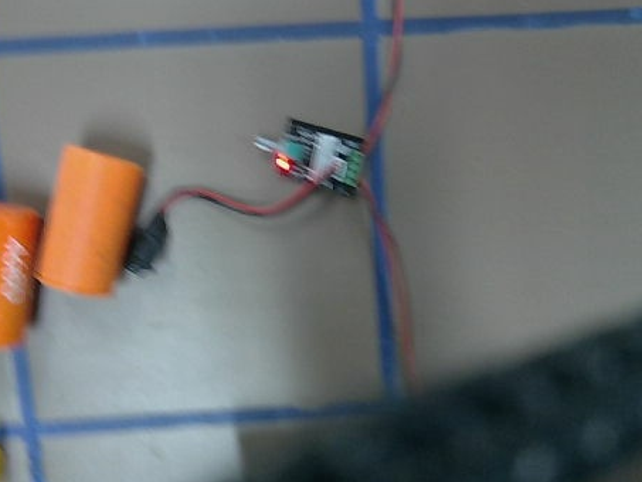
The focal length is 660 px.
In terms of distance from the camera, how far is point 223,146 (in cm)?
41.8

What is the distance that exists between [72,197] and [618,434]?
0.307m

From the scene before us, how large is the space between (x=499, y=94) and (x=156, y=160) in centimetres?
22.1

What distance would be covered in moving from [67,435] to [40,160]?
0.601 feet

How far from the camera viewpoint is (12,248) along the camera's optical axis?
387 millimetres

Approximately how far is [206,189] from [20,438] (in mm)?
211

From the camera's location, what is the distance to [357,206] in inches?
16.77

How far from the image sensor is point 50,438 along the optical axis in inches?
16.84

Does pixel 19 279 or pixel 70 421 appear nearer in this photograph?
pixel 19 279

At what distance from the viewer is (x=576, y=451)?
0.641 ft

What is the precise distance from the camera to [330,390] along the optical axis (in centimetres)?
43.4

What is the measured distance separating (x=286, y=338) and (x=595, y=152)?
0.231 metres

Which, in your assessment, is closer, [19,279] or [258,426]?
[19,279]

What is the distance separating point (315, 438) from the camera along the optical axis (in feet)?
1.428

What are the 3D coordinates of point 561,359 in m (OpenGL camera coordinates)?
(0.081, -0.040, -0.225)

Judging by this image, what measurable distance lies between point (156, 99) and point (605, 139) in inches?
11.29

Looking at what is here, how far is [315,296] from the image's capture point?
429 millimetres

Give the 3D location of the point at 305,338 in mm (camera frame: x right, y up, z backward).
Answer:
(-10, -64, -430)

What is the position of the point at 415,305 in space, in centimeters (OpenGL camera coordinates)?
(6.2, -4.2, -43.3)

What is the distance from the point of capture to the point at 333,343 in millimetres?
432
